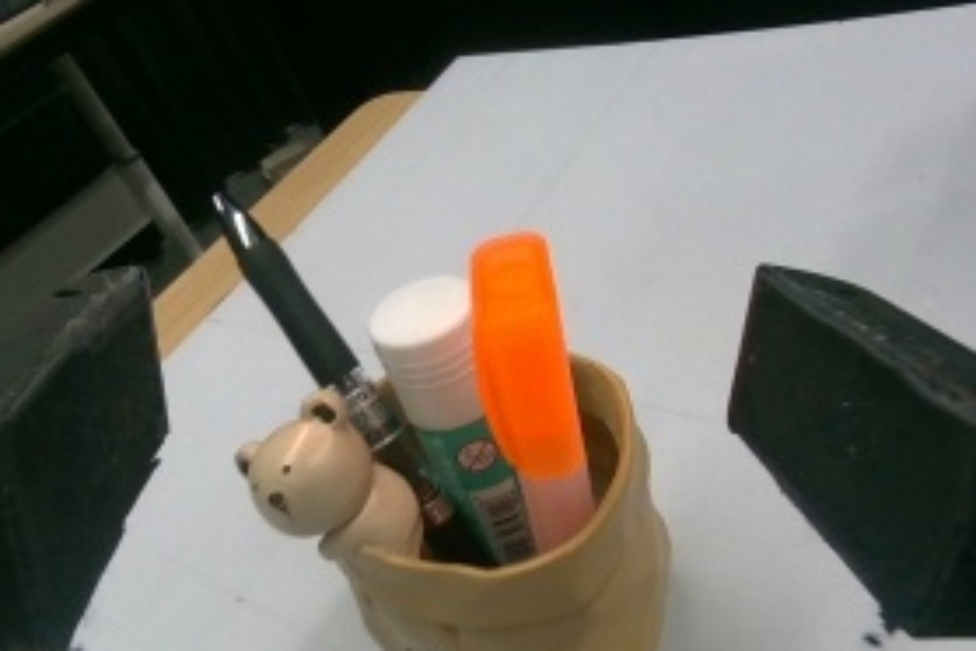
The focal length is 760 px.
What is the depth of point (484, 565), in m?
0.192
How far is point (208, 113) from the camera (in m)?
2.163
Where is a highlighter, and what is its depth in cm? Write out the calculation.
Pixel: (526, 379)
Edge pixels: (485, 400), (571, 384)
Apparent size = √((571 − 485)² + (400 − 384)²) = 87 px
Actual size ≈ 1.5 cm
Depth = focal length × actual size / apparent size = 760 × 1.5 / 87 = 13.1 cm
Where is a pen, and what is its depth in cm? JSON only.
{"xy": [320, 344], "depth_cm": 18.0}
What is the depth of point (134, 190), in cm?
171.9
